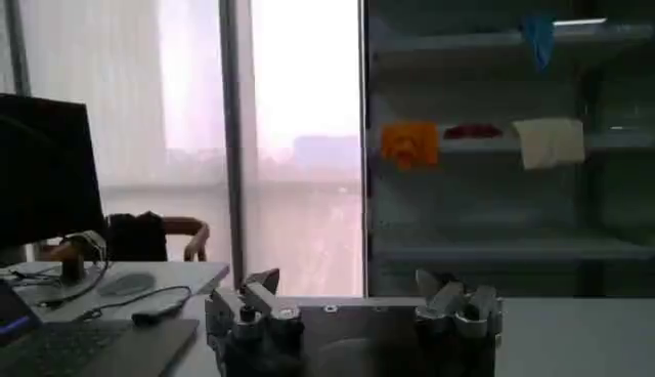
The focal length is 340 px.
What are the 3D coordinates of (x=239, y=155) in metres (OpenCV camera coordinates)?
(-0.474, -0.200, 1.805)

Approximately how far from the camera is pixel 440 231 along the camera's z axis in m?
1.361

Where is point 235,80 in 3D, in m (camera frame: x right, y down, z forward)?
(-0.486, -0.588, 1.765)

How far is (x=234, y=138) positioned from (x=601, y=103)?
5.496ft

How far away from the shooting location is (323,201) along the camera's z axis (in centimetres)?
176.1

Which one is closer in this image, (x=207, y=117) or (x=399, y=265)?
(x=399, y=265)

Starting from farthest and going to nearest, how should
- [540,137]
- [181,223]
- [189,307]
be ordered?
[181,223] → [540,137] → [189,307]

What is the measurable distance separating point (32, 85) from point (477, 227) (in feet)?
8.070

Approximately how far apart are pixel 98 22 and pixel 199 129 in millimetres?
806

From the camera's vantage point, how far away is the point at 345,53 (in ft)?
5.464

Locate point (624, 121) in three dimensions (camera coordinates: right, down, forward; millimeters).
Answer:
(1193, -287, 1350)

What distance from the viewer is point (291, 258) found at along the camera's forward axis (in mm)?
1821

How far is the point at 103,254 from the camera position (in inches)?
57.91

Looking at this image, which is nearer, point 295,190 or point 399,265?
point 399,265

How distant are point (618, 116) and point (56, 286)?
1936 mm

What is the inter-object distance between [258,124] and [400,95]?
0.747 metres

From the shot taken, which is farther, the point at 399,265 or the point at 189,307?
the point at 399,265

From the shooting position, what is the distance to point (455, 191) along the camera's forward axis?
1.475m

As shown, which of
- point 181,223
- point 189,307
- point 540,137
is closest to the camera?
point 189,307

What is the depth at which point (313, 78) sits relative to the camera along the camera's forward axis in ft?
5.583

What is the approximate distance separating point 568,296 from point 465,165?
72.1 cm

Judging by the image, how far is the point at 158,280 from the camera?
2.404ft

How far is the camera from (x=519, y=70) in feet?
4.502
